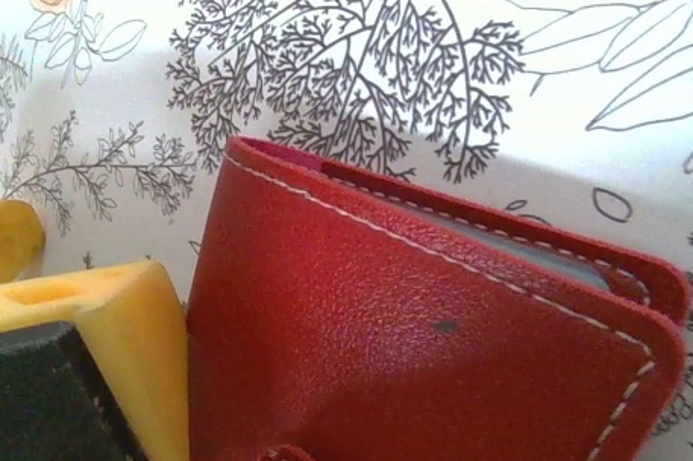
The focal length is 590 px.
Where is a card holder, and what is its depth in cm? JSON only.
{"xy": [469, 358], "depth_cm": 7.2}
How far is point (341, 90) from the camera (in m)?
0.103
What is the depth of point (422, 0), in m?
0.092
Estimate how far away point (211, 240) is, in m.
0.101
